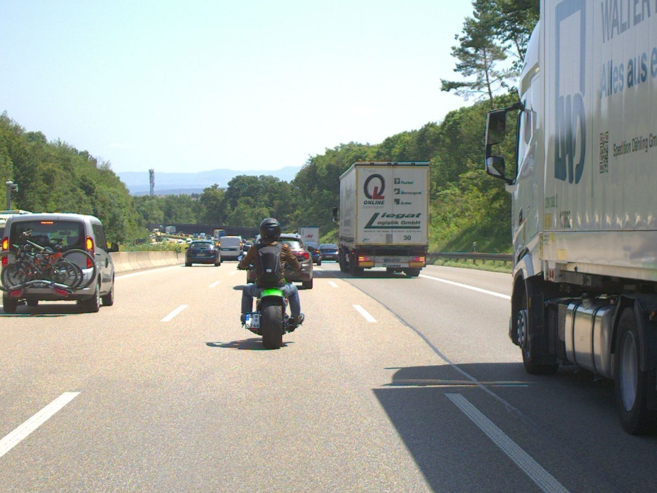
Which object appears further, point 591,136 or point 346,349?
point 346,349

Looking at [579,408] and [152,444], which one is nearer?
[152,444]

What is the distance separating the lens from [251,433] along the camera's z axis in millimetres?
11871

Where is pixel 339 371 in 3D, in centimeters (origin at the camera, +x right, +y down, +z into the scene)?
(12, 134, 1729)

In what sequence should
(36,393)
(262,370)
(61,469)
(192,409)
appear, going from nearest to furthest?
1. (61,469)
2. (192,409)
3. (36,393)
4. (262,370)

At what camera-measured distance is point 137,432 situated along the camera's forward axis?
39.6 feet

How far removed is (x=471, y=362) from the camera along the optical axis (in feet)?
60.5

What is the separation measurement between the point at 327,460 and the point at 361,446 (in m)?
0.69

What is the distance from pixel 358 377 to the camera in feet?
54.7

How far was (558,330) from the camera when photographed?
15.5 m

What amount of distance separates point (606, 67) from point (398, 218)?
137ft

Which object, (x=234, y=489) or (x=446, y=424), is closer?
(x=234, y=489)

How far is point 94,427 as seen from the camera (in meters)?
12.3

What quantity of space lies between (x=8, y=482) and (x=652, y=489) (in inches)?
151

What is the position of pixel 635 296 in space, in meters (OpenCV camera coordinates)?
(2.68, 0.43, 14.04)

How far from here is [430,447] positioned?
445 inches

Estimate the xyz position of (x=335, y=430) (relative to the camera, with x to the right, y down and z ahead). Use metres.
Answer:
(0.05, 1.39, 12.15)

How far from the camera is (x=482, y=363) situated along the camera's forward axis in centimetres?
1839

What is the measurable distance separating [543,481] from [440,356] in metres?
9.68

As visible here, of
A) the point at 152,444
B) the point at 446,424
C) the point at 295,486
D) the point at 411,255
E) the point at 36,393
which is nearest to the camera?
the point at 295,486

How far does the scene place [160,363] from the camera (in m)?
18.0

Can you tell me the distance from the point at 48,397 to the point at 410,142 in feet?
134

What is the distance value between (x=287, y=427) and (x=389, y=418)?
0.92m
